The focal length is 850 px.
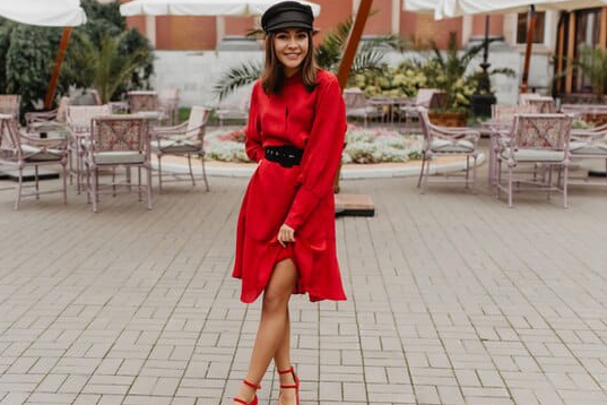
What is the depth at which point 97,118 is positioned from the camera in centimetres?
855

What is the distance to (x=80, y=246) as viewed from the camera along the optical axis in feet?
23.0

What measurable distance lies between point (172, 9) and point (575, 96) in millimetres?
12244

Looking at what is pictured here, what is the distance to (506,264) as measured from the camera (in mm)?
6461

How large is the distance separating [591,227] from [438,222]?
4.59 ft

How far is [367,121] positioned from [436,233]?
490 inches

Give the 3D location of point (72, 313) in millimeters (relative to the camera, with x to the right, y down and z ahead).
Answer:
(-1383, 668, 5044)

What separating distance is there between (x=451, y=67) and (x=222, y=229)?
1100cm

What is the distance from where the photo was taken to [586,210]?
29.2 ft

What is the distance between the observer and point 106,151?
885 centimetres

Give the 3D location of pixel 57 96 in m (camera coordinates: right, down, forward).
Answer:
(-5.13, -2.20, 17.58)

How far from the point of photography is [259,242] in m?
3.39

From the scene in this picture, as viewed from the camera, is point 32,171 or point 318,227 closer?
point 318,227

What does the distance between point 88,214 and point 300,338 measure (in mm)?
4492

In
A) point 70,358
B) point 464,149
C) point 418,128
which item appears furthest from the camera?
point 418,128

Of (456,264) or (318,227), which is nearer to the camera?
(318,227)

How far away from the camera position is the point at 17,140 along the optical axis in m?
8.72

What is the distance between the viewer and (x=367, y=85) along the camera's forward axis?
19816mm

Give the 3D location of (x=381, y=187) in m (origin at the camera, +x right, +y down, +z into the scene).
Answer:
(0.97, -0.19, 10.58)

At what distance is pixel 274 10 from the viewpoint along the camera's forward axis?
3.27 meters

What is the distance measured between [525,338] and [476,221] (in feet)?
12.1

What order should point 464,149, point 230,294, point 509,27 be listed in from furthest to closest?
point 509,27
point 464,149
point 230,294

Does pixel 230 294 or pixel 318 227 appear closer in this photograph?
pixel 318 227
